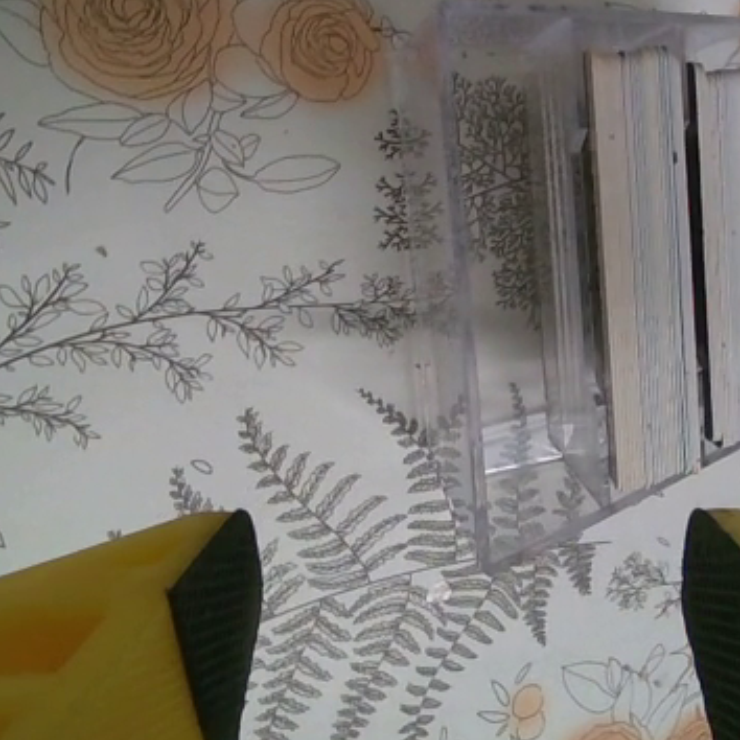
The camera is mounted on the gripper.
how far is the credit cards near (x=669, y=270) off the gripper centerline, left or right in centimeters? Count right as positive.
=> +3.9
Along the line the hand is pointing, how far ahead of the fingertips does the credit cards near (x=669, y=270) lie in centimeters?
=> 7.1
